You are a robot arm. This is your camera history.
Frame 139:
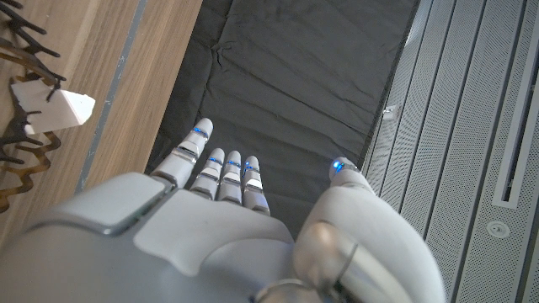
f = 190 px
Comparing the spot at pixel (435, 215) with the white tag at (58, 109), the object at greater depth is the spot at pixel (435, 215).
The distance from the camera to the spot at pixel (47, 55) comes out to 16.8 cm.
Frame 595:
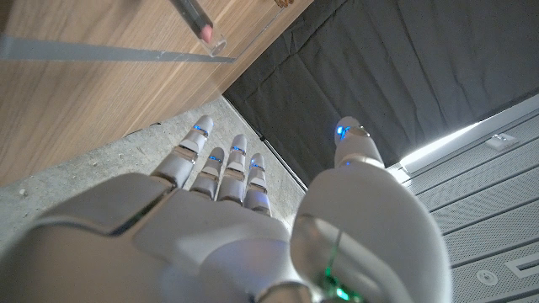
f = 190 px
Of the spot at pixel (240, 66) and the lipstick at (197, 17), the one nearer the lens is the lipstick at (197, 17).
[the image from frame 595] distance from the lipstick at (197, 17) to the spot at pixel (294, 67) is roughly 78.7 cm
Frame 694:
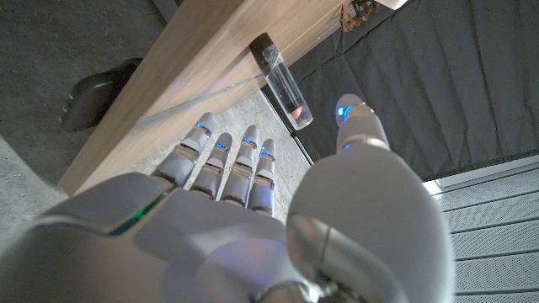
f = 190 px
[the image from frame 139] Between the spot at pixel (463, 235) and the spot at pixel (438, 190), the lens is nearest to the spot at pixel (463, 235).
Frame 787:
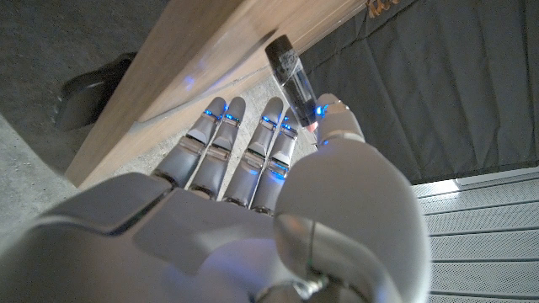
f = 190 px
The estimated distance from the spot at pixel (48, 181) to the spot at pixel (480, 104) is 122.1 cm.
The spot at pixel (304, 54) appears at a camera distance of 81.3 cm.
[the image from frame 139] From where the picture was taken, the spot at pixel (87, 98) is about 16.9 cm away.
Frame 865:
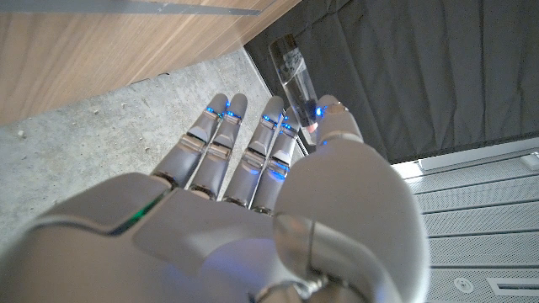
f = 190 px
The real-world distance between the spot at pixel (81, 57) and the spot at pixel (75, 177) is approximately 17.4 cm.
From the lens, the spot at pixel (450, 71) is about 71.3 cm away.
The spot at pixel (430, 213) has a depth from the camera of 140.7 cm.
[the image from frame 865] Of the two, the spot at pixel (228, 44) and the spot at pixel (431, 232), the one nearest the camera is the spot at pixel (228, 44).
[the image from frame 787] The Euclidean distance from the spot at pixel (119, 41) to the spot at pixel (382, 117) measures 96.7 cm.
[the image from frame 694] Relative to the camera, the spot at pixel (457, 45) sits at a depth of 67.9 cm.
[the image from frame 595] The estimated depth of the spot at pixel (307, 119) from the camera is 97.5 cm.
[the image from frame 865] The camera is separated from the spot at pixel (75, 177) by 28.2 cm.
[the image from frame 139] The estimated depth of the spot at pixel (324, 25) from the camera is 77.7 cm.
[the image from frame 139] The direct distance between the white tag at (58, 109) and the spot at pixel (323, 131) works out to 78.6 cm.
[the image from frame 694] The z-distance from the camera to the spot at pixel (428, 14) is 65.3 cm.
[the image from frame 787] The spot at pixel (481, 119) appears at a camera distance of 74.1 cm.
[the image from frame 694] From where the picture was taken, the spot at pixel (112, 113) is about 15.5 cm away.
